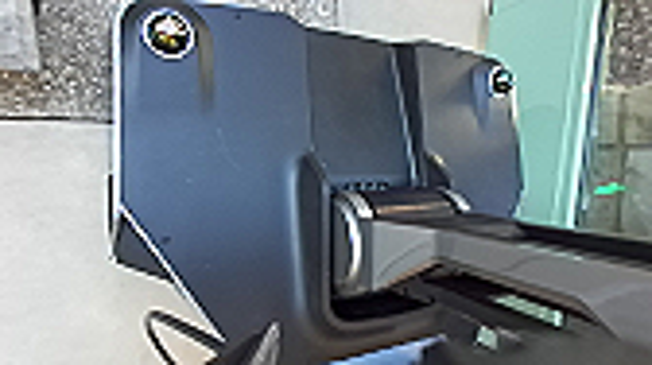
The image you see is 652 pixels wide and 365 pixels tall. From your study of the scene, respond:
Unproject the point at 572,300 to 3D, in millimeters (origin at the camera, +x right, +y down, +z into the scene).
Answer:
(155, 75, 221)

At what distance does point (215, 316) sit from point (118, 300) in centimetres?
35.6

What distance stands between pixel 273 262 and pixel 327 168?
0.506ft

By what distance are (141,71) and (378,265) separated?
0.34 m

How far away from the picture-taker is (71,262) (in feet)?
1.97

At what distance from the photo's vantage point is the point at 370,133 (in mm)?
551

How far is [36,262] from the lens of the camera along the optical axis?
581mm

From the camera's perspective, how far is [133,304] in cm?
67.6

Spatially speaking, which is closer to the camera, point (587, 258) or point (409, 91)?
point (587, 258)

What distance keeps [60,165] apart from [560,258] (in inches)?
27.49

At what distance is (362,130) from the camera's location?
547 mm

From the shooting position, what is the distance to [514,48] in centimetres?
91.9

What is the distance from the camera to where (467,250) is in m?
0.27

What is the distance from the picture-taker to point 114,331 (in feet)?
2.15

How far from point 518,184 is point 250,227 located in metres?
0.48

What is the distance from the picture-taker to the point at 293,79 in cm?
45.7

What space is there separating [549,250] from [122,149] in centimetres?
40.5

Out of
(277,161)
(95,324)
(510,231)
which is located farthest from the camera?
(95,324)

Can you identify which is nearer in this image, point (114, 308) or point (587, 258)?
point (587, 258)

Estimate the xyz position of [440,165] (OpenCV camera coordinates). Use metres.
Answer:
(0.180, -0.028, 0.554)

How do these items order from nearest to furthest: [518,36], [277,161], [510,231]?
1. [510,231]
2. [277,161]
3. [518,36]

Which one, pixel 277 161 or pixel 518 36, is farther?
pixel 518 36

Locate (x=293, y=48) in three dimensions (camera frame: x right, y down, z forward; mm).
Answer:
(-43, -176, 463)
